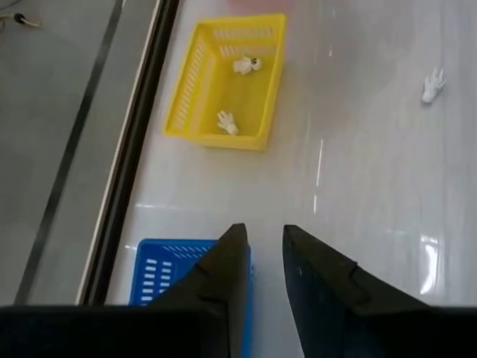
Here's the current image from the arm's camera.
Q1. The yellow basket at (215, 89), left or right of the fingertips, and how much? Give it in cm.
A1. Estimate: 3.8 centimetres to the left.

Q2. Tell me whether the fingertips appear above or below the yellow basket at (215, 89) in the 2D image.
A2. The fingertips appear below the yellow basket at (215, 89) in the 2D image.

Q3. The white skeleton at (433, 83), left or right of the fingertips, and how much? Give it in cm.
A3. Estimate: 18.6 centimetres to the right.

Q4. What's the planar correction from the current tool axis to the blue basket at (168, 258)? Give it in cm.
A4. It's 8.2 centimetres to the left and 13.4 centimetres down in the gripper's frame.

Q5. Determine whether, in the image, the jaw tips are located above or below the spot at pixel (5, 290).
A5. In the image, the jaw tips are above the spot at pixel (5, 290).

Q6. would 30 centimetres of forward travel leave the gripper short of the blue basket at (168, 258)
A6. no

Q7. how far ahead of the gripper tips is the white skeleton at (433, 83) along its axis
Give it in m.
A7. About 0.237 metres, forward only.

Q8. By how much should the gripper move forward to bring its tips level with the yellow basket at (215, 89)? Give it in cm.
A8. It's 32.4 centimetres.

